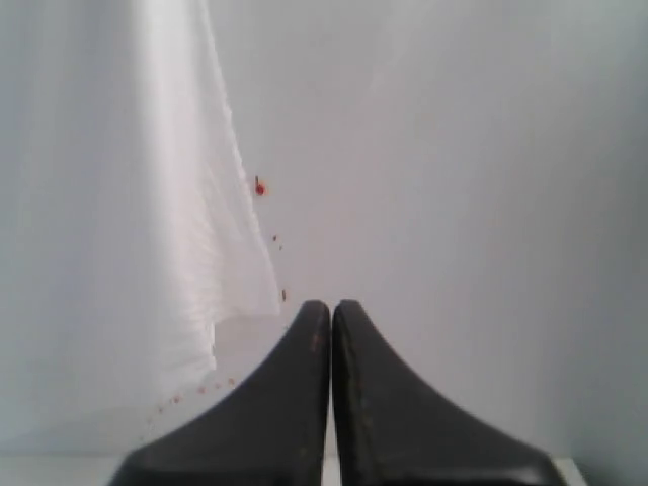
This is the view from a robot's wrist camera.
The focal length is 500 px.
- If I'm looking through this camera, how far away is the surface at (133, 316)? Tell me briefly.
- Measured from the camera, the surface at (133, 316) is 583mm away.
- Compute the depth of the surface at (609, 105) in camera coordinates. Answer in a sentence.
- The surface at (609, 105) has a depth from the camera of 523mm.
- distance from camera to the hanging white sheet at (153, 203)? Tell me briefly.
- The depth of the hanging white sheet at (153, 203) is 520mm.
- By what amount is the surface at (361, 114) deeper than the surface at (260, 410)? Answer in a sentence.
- Seen from the camera, the surface at (361, 114) lies further off than the surface at (260, 410) by about 472mm.
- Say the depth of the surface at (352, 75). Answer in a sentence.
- The distance between the lens and the surface at (352, 75) is 524mm.
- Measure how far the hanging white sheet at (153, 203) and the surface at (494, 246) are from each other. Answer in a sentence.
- Taking depth into account, the hanging white sheet at (153, 203) and the surface at (494, 246) are 389mm apart.
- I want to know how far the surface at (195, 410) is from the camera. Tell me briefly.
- The surface at (195, 410) sits 725mm from the camera.
